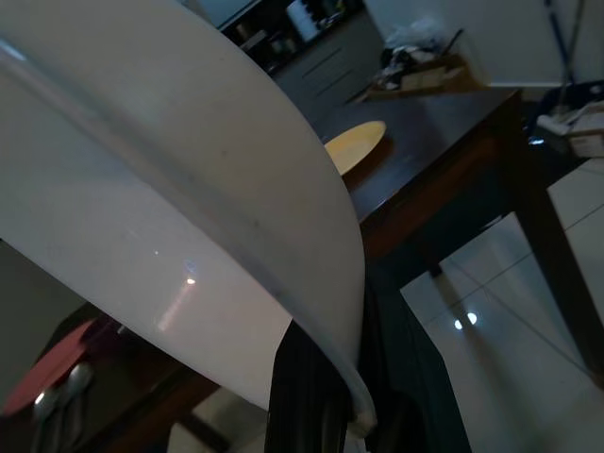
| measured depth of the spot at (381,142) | 63.2 centimetres. |
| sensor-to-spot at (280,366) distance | 7.4 centimetres. |
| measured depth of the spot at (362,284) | 7.9 centimetres. |
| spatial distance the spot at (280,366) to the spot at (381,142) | 59.6 centimetres. |
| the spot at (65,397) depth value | 59.2 centimetres. |
